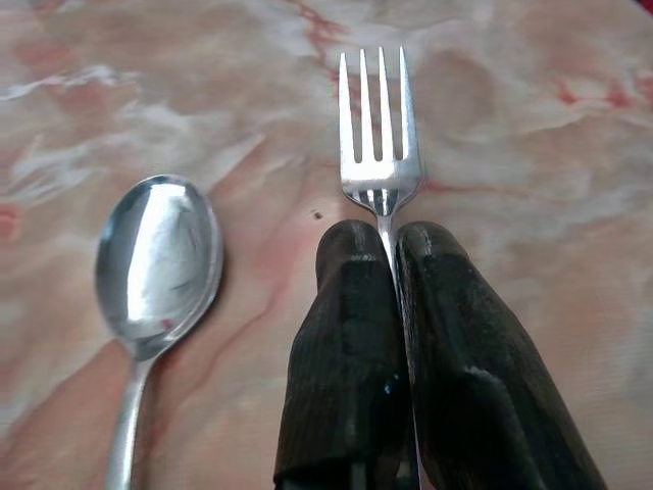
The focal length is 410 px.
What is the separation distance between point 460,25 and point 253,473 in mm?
250

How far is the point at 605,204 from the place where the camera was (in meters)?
0.158

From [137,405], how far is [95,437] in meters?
0.016

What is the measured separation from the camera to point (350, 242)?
0.293 feet

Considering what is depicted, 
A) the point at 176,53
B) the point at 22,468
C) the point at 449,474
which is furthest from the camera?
the point at 176,53

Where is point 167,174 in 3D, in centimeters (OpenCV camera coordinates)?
(-7.0, -3.1, 18.0)

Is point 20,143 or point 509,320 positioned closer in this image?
point 509,320

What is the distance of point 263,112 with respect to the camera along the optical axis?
202mm

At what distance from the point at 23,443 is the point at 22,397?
14 mm

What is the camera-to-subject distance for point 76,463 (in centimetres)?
11.4

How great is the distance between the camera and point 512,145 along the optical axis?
180mm

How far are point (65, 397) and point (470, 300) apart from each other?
0.123 meters

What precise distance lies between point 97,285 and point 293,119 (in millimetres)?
112

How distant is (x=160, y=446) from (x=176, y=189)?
0.264ft

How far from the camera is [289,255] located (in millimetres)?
149

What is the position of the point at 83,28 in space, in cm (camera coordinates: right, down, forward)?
(-15.9, -14.0, 26.6)

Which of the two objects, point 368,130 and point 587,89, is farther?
point 587,89

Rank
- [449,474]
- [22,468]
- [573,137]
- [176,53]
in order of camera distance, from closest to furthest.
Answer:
[449,474]
[22,468]
[573,137]
[176,53]

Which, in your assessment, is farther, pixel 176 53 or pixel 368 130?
pixel 176 53

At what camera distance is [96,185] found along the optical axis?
17.8 cm

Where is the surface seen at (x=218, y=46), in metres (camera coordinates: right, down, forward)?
(-0.064, -0.116, 0.241)

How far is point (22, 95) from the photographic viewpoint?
0.732ft

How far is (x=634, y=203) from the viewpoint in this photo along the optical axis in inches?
6.19
